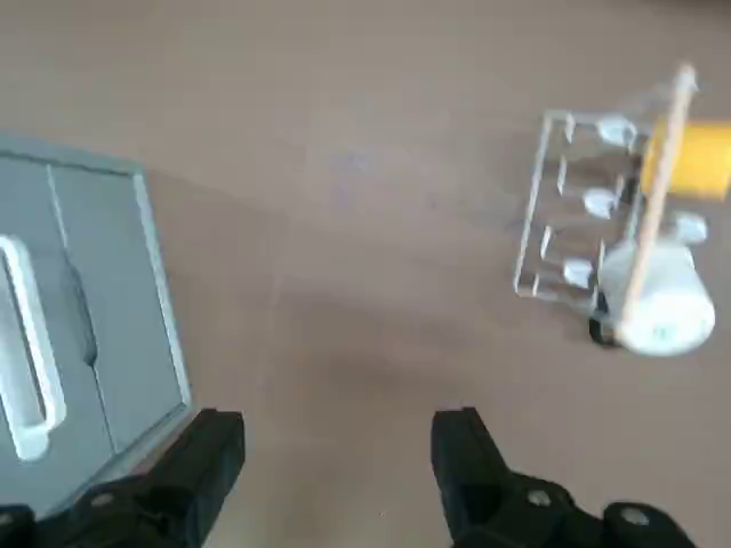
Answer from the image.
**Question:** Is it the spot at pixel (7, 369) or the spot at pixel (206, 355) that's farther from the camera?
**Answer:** The spot at pixel (206, 355)

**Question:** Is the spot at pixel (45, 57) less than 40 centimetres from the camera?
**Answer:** No

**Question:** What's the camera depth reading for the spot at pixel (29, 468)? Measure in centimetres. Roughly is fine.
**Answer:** 38 centimetres

